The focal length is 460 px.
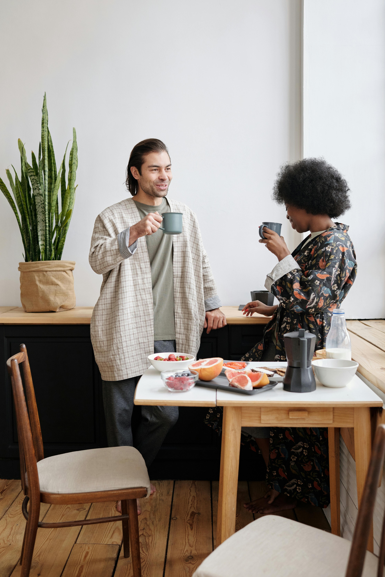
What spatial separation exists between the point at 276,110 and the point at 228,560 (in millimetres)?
2581

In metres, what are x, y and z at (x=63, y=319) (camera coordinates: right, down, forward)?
(-0.72, 0.18, 2.56)

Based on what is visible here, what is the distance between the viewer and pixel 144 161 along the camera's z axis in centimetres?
233

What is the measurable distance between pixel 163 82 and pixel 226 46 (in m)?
0.46

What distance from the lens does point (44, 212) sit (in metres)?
2.68

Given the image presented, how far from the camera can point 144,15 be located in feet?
9.57

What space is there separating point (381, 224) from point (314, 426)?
1.74 metres

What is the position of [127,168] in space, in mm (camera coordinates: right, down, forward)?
(-342, -639, 2434)

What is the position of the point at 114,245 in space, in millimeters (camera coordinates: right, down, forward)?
(-363, -199, 2145)

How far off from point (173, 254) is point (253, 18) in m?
1.67

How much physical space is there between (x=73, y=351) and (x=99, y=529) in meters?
0.94

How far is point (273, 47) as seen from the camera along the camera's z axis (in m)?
2.90

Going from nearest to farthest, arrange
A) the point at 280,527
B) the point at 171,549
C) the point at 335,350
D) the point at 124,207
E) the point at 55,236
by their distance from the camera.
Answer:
the point at 280,527 < the point at 335,350 < the point at 171,549 < the point at 124,207 < the point at 55,236

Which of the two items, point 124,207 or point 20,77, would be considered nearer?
point 124,207

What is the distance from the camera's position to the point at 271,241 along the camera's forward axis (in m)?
2.03

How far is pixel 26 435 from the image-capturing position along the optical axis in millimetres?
1533

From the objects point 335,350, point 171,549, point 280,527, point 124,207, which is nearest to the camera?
point 280,527

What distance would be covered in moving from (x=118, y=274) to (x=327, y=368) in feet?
3.89

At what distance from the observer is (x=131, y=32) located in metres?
2.93

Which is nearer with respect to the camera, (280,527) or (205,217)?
(280,527)

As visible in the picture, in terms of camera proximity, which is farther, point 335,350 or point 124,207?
point 124,207

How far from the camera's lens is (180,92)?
2.94 meters

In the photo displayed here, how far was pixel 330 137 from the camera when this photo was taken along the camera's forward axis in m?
2.80
